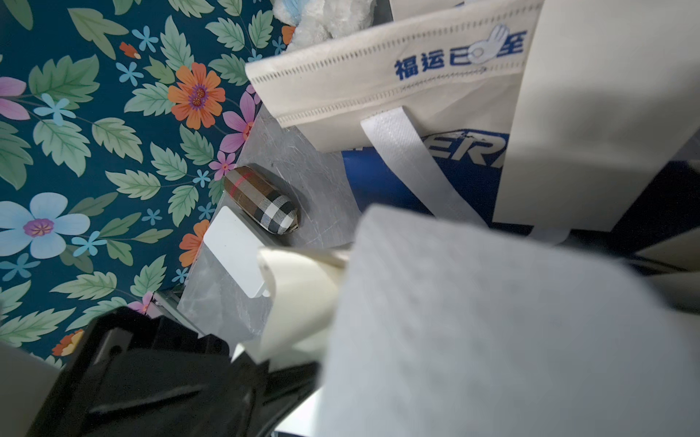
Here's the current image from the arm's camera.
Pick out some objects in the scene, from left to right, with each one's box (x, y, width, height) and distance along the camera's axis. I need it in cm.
- white card: [203, 206, 63, 92], 37.3 cm
- plaid pouch: [224, 166, 75, 69], 37.6 cm

